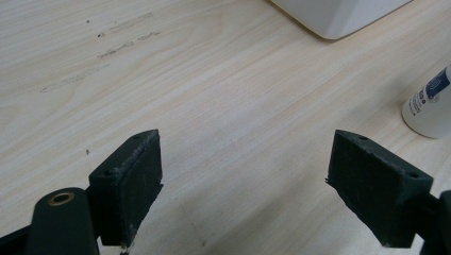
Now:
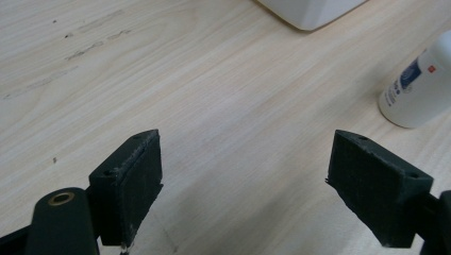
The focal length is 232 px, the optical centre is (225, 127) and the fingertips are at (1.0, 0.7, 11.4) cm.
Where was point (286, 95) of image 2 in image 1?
[311, 100]
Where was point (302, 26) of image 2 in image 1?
[326, 34]
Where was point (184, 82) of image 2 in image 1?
[211, 83]
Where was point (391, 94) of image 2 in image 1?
[416, 103]
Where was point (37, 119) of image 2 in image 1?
[71, 112]
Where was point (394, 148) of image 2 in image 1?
[416, 157]
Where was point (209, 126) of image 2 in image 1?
[236, 127]
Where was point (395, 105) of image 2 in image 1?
[419, 115]
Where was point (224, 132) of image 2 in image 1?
[251, 133]
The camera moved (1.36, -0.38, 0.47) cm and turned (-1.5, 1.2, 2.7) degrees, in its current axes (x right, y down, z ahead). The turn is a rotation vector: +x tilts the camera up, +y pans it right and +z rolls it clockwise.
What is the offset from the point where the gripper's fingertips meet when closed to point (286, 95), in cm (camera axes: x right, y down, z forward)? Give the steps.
Match in image 1: (311, 100)
Lens distortion: small
Corrected for the turn = (311, 100) rotated by (1.5, -1.2, -2.7) degrees = (304, 90)
Parallax in x = 304 - 286 = 18 px
Pixels from centre = 304 - 225 = 79 px
Depth = (focal length * move right - pixels from centre * move ahead) / parallax = (232 * 1.36 - 79 * 0.47) / 18 = (315.52 - 37.13) / 18 = 278.39 / 18 = 15.5 cm
Right of the camera = (x - centre x) * depth / focal length = (286 - 225) * 15.5 / 232 = 4.1 cm
Down from the camera = (y - centre y) * depth / focal length = (95 - 127) * 15.5 / 232 = -2.1 cm
From the fingertips = (right, down, depth) - fingertips = (4.1, -2.1, 15.5) - (1.0, 0.7, 11.4) = (3.1, -2.8, 4.1) cm
Between the fingers? no
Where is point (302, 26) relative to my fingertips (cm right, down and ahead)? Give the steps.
Match in image 1: (326, 34)
Lens distortion: small
Corrected for the turn = (326, 34) rotated by (1.5, -1.2, -2.7) degrees = (317, 23)
Parallax in x = 317 - 302 = 15 px
Pixels from centre = 317 - 225 = 92 px
Depth = (focal length * move right - pixels from centre * move ahead) / parallax = (232 * 1.36 - 92 * 0.47) / 15 = (315.52 - 43.24) / 15 = 272.28 / 15 = 18.2 cm
Right of the camera: about 6.1 cm
Down from the camera: about -8.1 cm
From the fingertips = (right, down, depth) - fingertips = (6.1, -8.1, 18.2) - (1.0, 0.7, 11.4) = (5.1, -8.8, 6.8) cm
Between the fingers? no
